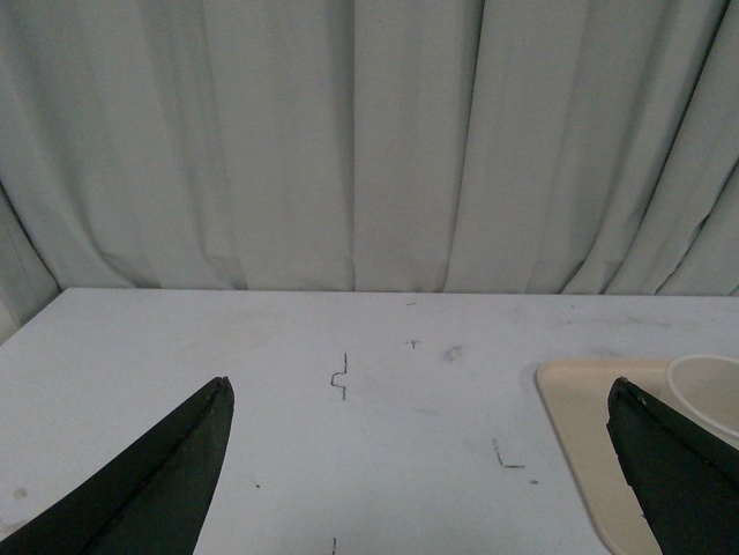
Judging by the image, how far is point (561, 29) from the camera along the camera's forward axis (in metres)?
0.42

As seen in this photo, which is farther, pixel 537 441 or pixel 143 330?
pixel 143 330

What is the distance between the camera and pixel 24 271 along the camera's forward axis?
1.857 ft

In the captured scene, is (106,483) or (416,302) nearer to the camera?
(106,483)

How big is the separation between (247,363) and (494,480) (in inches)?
10.85

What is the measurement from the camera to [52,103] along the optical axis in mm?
476

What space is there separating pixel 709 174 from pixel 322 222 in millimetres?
429

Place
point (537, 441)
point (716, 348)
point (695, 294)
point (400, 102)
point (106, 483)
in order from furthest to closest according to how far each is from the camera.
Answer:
point (695, 294), point (716, 348), point (400, 102), point (537, 441), point (106, 483)

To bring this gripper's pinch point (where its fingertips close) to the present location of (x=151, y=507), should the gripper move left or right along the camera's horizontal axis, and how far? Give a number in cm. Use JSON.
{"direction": "left", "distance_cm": 4.2}

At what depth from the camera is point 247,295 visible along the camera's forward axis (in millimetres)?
612

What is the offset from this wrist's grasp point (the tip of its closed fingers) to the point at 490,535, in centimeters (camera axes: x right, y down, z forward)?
(8.0, 16.4, 23.5)

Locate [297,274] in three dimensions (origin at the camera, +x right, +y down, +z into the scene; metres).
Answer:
(-0.093, -0.012, 0.597)

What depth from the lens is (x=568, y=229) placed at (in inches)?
21.86

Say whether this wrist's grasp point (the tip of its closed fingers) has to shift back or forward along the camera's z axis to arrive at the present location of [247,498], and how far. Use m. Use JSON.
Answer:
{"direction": "forward", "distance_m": 0.260}

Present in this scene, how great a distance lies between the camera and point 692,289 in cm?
60.7

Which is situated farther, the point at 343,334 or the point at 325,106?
the point at 343,334

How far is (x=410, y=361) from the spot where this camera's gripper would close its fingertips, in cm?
40.8

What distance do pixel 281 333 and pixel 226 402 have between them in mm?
453

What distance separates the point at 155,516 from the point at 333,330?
0.48m

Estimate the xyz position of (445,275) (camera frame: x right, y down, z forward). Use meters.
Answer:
(0.098, -0.011, 0.594)

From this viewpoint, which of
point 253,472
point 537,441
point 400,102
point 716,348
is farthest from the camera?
point 716,348

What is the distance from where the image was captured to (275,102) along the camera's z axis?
461mm

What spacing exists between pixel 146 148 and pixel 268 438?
329mm

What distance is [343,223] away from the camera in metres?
0.54

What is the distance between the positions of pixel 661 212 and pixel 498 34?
283 mm

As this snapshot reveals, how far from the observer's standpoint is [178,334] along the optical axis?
54.1 centimetres

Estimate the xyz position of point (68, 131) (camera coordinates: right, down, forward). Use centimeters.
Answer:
(-32.4, -16.5, 49.2)
